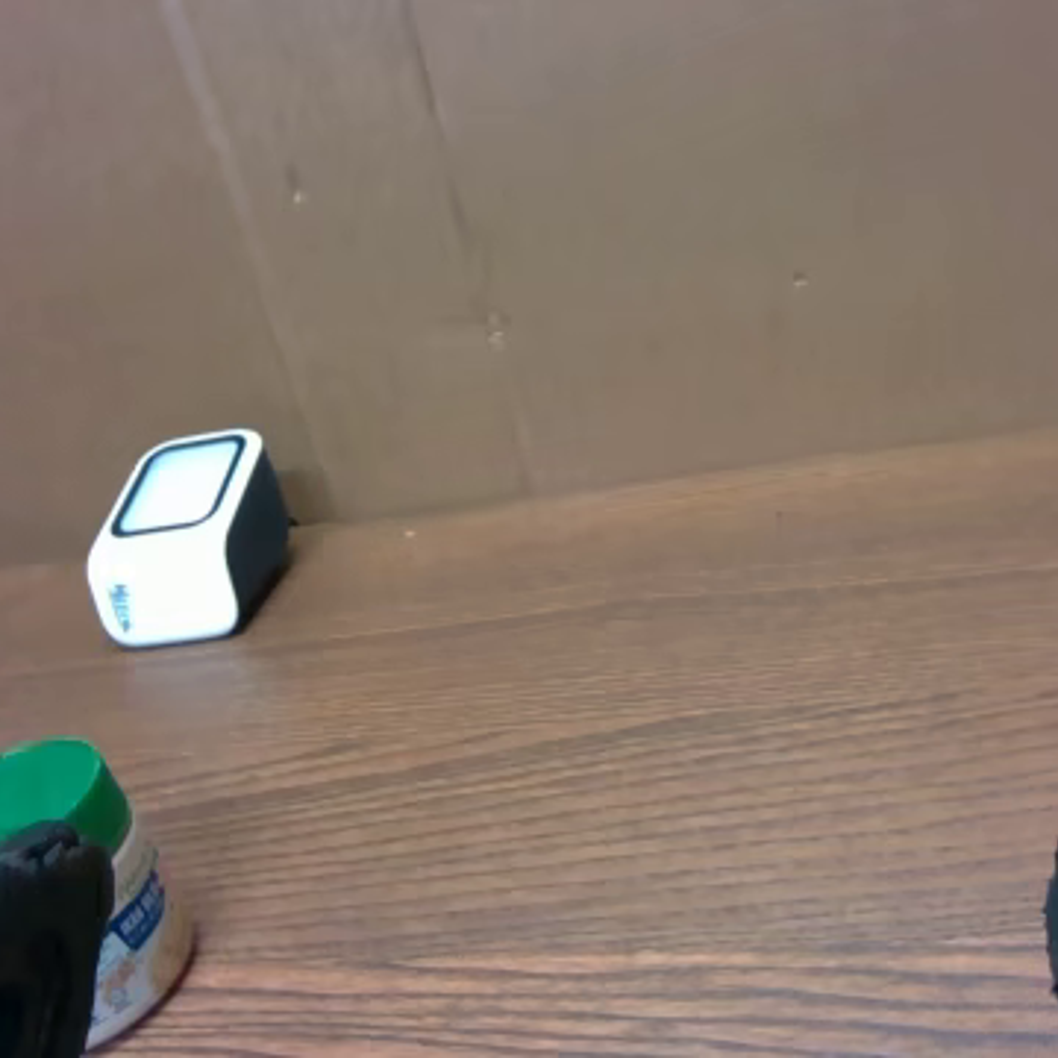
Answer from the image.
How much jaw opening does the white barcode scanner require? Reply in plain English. About 11.9cm, judging by the image.
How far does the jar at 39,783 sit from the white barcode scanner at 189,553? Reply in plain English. Around 24.8cm, point to point.
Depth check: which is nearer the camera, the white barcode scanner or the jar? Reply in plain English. Should be the jar.
